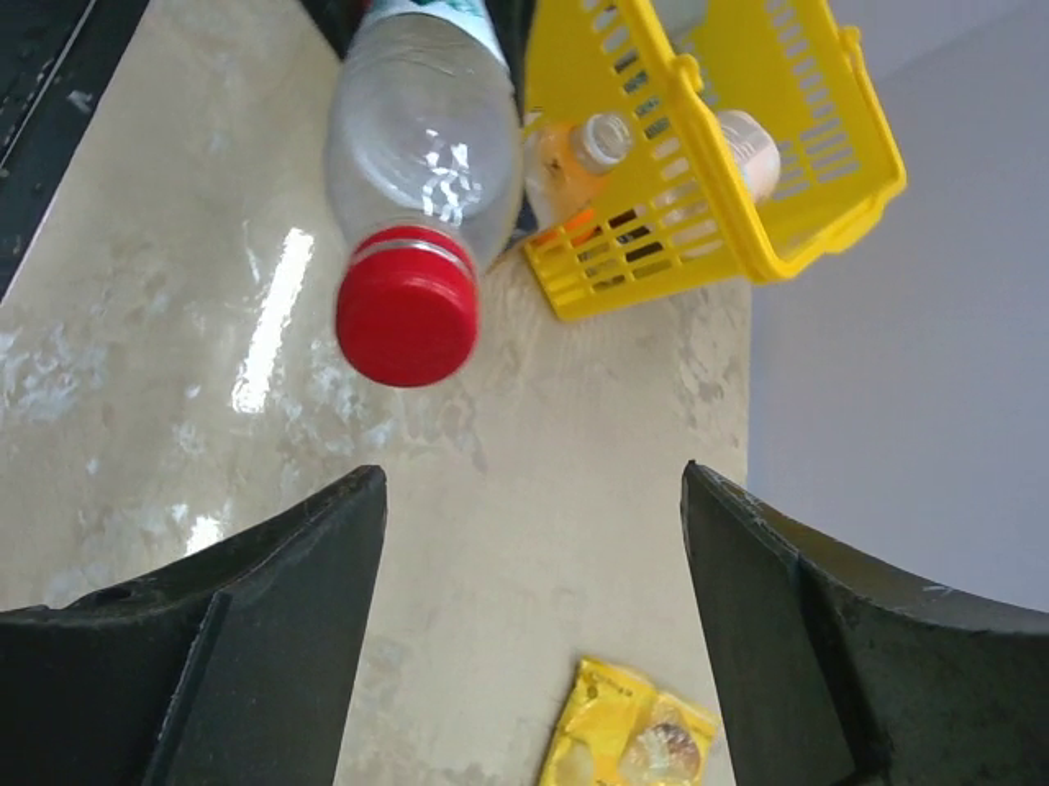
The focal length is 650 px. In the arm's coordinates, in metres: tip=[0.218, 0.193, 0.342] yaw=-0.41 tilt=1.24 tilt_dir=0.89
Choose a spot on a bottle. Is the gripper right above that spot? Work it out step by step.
Bottle: at (423, 131)
Going straight down, the gripper lands at: (206, 543)
Gap right in the image ≈ -0.028 m (measured in the arm's xy plane; from this camera angle, the point appears right of the landing spot)
Gap up in the image ≈ 0.088 m
Image right, in the arm's axes = (cos(yaw), sin(yaw)) = (cos(-0.41), sin(-0.41)) = (0.917, -0.399)
Image up, in the arm's axes = (-sin(yaw), cos(yaw)) = (0.399, 0.917)
Move = gap right · image right + gap up · image up = -0.028 · (0.917, -0.399) + 0.088 · (0.399, 0.917) = (0.009, 0.092) m
New position = tip + move = (0.218, 0.193) + (0.009, 0.092) = (0.227, 0.285) m
Length of the move = √(0.009² + 0.092²) = 0.092 m
Lined up (within 0.02 m)? 0.092 ≥ 0.02, so no
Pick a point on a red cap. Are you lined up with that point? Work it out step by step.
Red cap: at (405, 310)
Going straight down, the gripper lands at: (206, 543)
Gap right in the image ≈ -0.035 m (measured in the arm's xy plane; from this camera angle, the point appears right of the landing spot)
Gap up in the image ≈ 0.033 m
Image right, in the arm's axes = (cos(yaw), sin(yaw)) = (cos(-0.41), sin(-0.41)) = (0.917, -0.399)
Image up, in the arm's axes = (-sin(yaw), cos(yaw)) = (0.399, 0.917)
Move = gap right · image right + gap up · image up = -0.035 · (0.917, -0.399) + 0.033 · (0.399, 0.917) = (-0.019, 0.044) m
New position = tip + move = (0.218, 0.193) + (-0.019, 0.044) = (0.199, 0.237) m
Length of the move = √((-0.019)² + 0.044²) = 0.048 m
Lined up (within 0.02 m)? 0.048 ≥ 0.02, so no
